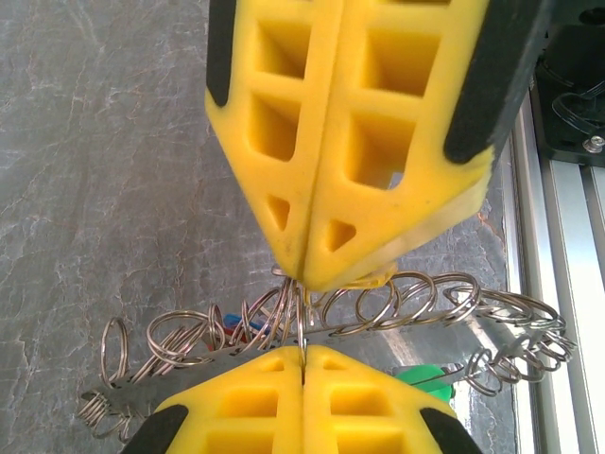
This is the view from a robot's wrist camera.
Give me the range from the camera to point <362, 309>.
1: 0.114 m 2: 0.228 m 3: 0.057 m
2
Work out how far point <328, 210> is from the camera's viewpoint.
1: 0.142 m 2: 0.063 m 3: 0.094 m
2
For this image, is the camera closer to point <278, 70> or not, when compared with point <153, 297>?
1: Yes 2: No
1
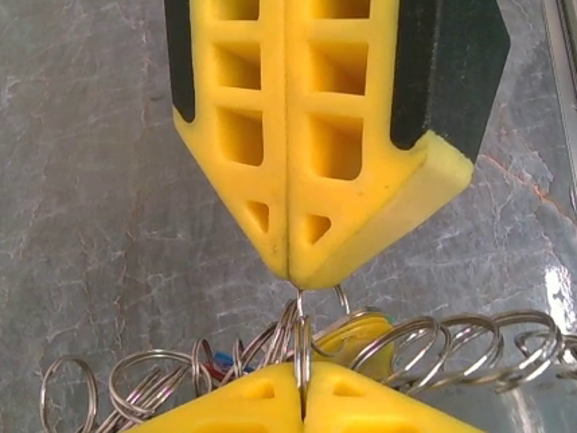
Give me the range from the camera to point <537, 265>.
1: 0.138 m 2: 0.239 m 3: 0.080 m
2
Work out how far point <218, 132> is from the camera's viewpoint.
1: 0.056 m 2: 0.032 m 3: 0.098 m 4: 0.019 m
3
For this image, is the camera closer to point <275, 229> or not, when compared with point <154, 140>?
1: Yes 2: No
1
